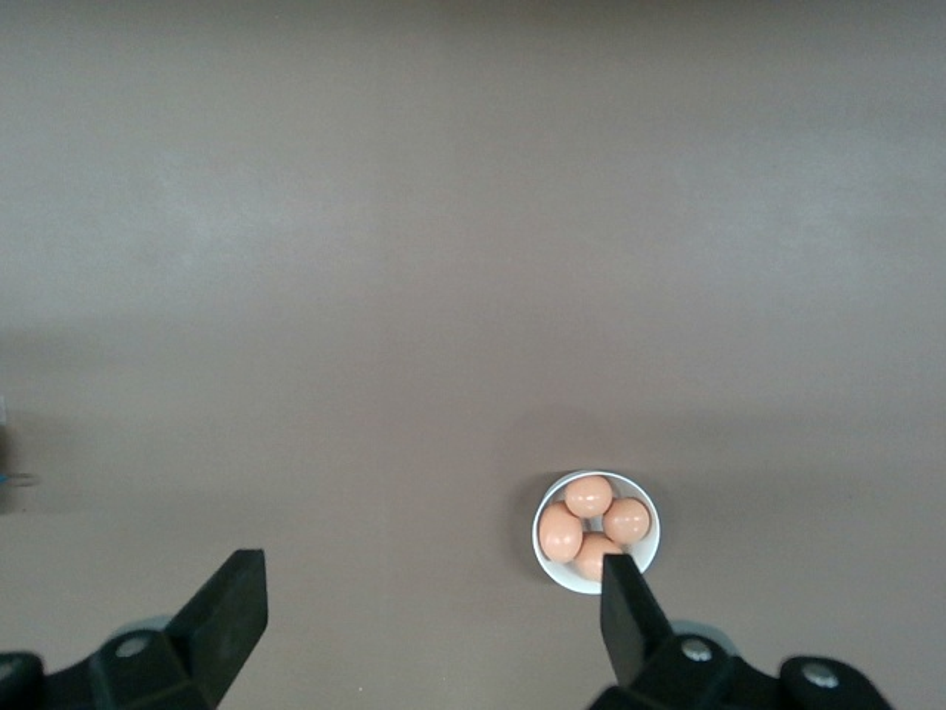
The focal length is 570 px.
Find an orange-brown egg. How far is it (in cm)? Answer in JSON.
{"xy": [589, 561], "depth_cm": 52.5}
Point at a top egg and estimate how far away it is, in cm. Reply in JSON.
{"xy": [589, 494], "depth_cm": 52.5}
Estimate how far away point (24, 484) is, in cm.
57.2
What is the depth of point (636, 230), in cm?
54.7
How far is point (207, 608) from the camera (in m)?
0.120
